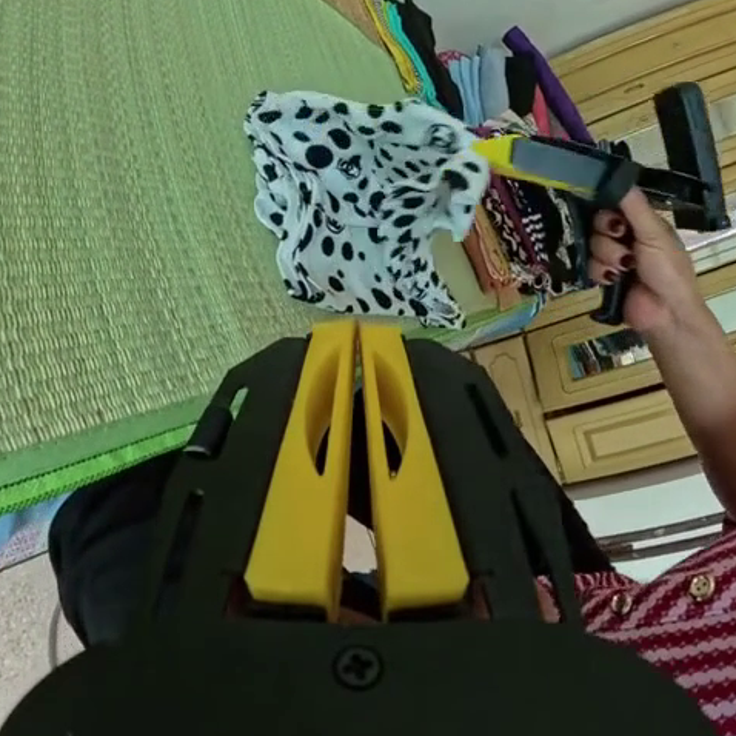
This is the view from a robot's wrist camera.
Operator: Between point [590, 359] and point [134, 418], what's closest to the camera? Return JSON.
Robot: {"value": "point [134, 418]"}
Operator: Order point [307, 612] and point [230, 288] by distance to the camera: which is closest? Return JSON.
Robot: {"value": "point [307, 612]"}
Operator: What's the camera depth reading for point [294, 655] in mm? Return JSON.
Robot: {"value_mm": 51}
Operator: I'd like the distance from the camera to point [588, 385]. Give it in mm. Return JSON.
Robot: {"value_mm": 1782}
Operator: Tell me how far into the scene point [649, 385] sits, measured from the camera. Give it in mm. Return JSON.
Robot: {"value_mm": 1660}
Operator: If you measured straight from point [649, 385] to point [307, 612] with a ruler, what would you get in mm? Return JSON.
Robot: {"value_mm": 2015}
